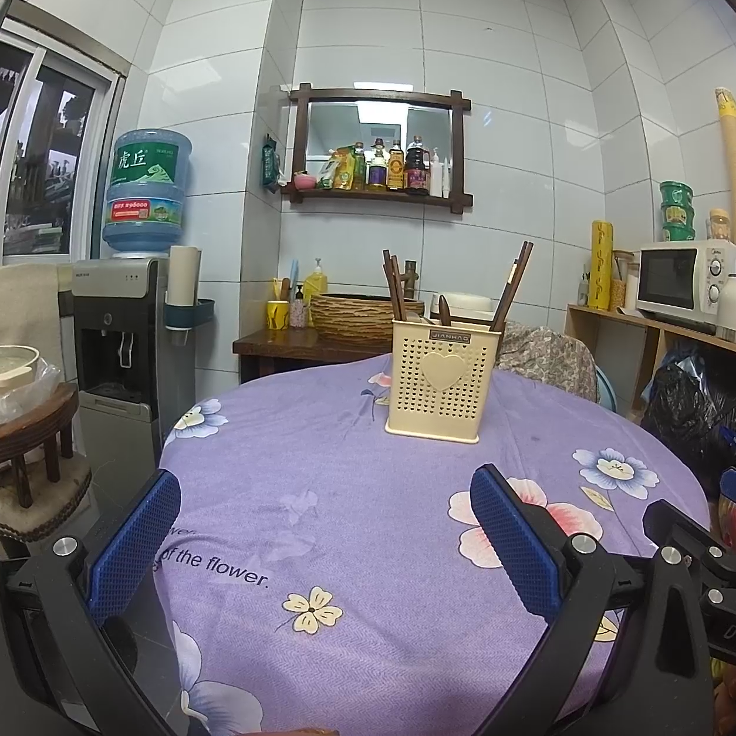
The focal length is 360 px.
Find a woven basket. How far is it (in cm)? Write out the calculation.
Pixel: (342, 316)
Opposite edges: (351, 340), (352, 295)
Apparent span = sqrt((352 - 351)^2 + (340 - 295)^2) = 45 px
Real span: about 13.7 cm
Depth = focal length * real span / apparent span = 360 * 13.7 / 45 = 109.6 cm
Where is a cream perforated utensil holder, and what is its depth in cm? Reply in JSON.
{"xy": [443, 366], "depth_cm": 44.0}
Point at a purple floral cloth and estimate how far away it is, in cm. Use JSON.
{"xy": [332, 583], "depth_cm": 22.3}
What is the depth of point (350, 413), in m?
0.538
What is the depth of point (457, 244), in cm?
133.7
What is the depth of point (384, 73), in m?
1.186
